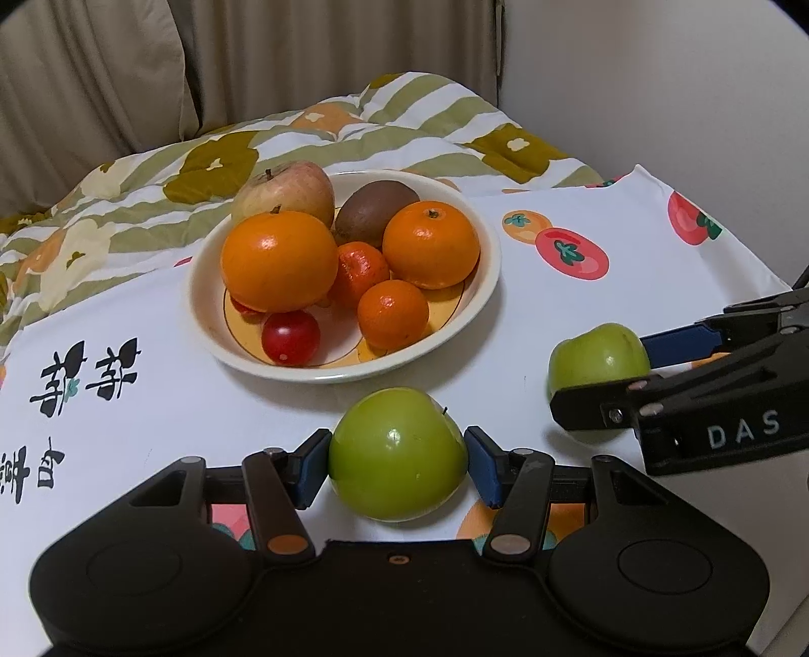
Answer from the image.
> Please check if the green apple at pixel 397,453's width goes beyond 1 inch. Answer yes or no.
Yes
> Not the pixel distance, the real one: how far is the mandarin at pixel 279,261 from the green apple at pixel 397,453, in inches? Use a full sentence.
The mandarin at pixel 279,261 and the green apple at pixel 397,453 sit about 4.0 inches from each other.
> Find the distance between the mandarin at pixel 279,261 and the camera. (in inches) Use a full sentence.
The mandarin at pixel 279,261 has a depth from the camera of 6.5 inches.
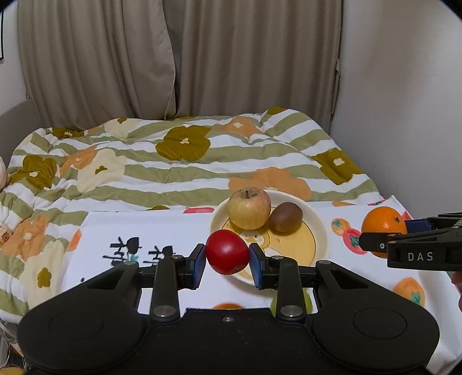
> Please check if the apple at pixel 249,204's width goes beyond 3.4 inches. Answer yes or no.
No
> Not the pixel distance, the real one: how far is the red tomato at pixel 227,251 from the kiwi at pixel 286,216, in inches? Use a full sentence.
The red tomato at pixel 227,251 and the kiwi at pixel 286,216 sit about 9.1 inches from each other.
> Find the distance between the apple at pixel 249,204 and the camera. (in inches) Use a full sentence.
The apple at pixel 249,204 has a depth from the camera of 13.0 inches.
